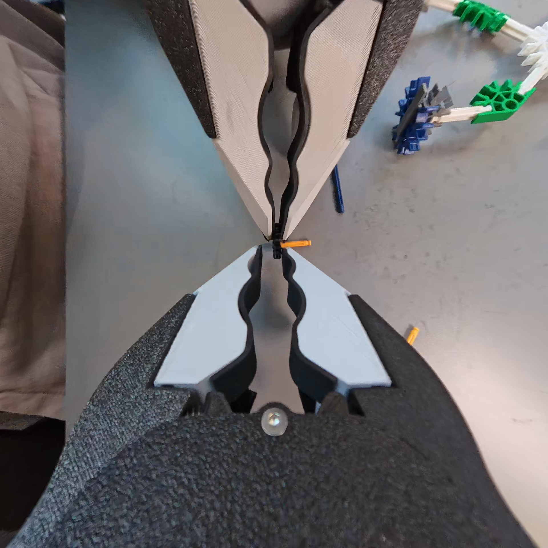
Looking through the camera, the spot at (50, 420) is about 25.2 centimeters away.
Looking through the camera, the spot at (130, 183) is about 17.1 centimeters away.
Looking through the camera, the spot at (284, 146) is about 16.3 centimeters away.
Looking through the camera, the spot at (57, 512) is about 4.2 centimeters away.
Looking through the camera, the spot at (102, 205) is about 17.2 centimeters away.
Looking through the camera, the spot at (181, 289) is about 16.6 centimeters away.
